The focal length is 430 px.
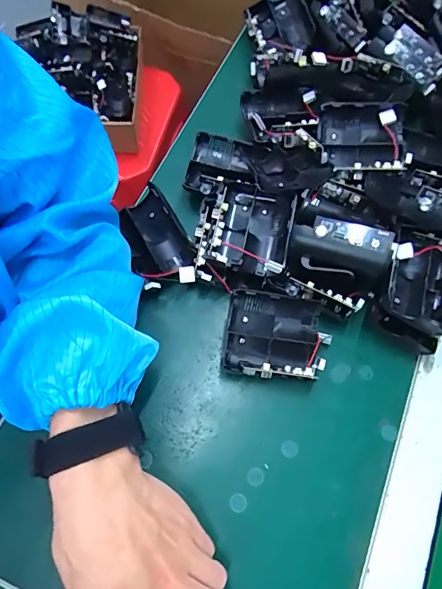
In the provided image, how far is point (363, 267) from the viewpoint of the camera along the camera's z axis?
0.34 meters

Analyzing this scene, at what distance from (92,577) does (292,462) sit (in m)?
0.17

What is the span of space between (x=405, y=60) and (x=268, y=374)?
0.36 metres

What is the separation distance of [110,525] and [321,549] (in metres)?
0.17

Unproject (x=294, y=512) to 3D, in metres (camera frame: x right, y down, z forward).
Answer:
(0.057, 0.169, 0.331)

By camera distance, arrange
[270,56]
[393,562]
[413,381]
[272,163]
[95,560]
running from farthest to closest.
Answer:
1. [270,56]
2. [272,163]
3. [413,381]
4. [393,562]
5. [95,560]

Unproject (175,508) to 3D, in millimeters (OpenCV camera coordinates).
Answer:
(-30, 141, 280)

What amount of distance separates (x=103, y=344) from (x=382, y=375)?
0.24 metres

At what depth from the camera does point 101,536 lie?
245 millimetres

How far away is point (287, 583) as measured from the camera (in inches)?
12.29

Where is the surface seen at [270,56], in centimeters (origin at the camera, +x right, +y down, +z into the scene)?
(5.7, -27.4, 49.2)

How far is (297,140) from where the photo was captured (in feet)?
1.39

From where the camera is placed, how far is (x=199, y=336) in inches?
14.87

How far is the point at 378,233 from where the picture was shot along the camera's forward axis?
1.082ft

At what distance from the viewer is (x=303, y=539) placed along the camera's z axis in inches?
12.74

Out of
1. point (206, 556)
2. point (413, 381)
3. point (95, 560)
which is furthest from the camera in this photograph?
point (413, 381)

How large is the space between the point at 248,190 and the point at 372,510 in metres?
0.29

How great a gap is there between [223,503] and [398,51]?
0.47 metres

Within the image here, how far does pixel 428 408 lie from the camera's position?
1.201 feet

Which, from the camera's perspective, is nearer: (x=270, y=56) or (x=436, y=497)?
(x=436, y=497)

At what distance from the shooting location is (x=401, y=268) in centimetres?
36.7

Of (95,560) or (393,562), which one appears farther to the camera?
(393,562)

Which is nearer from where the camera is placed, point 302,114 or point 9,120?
point 9,120
